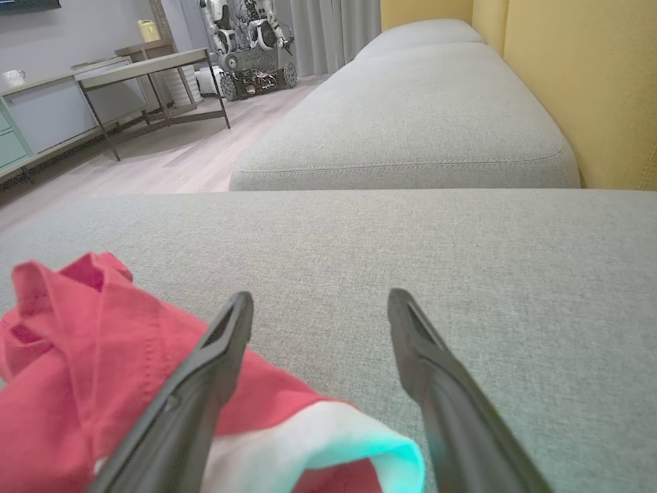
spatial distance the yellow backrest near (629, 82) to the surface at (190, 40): 424 cm.
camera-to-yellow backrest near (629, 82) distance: 41 cm.
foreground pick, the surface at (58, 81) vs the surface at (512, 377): The surface at (512, 377).
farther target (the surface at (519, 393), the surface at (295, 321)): The surface at (295, 321).
